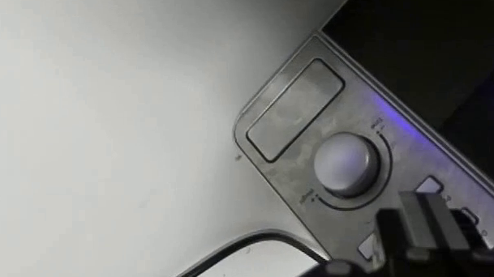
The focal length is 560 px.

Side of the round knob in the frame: right.
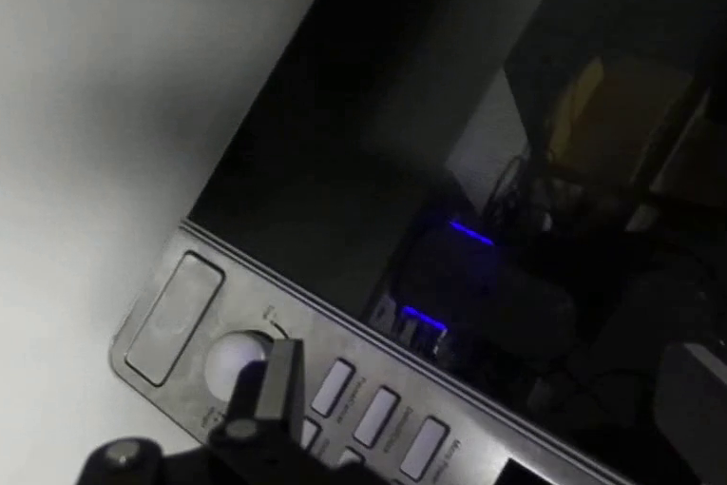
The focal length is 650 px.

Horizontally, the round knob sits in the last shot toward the left.
